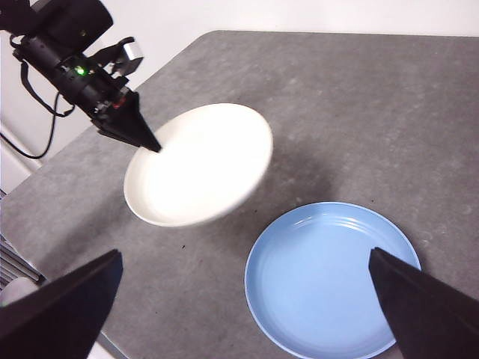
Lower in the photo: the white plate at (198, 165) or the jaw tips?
In the photo, the jaw tips appear lower than the white plate at (198, 165).
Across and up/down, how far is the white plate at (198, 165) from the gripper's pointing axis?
The gripper should go 6.0 cm left and 6.9 cm down.
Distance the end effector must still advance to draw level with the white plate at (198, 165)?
It's 30.5 cm.
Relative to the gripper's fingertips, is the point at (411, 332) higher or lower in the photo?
The point at (411, 332) is lower in the photo.
